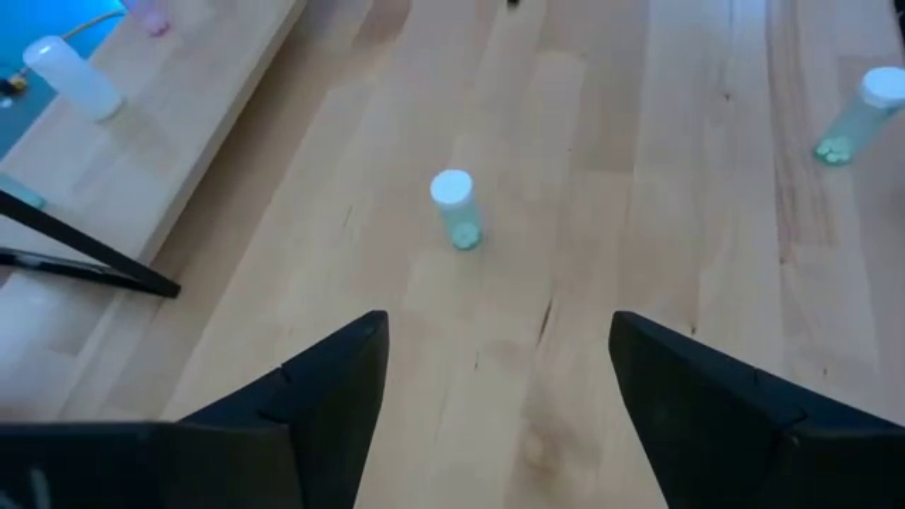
**Question:** If the items were listed from top to bottom as they appear in the image, would the round cap at (884, 78) come after the small bottle at (450, 185)?
**Answer:** No

**Question:** Reading across the image the way English is read, which one comes earlier, the round cap at (884, 78) or the small bottle at (450, 185)?
**Answer:** The small bottle

**Question:** If this photo were printed on clear film and viewed from the back, would the round cap at (884, 78) be on the left or right of the small bottle at (450, 185)?
**Answer:** Left

**Question:** Turn the image upside down: which of the round cap at (884, 78) or the small bottle at (450, 185) would now appear higher?
**Answer:** The small bottle

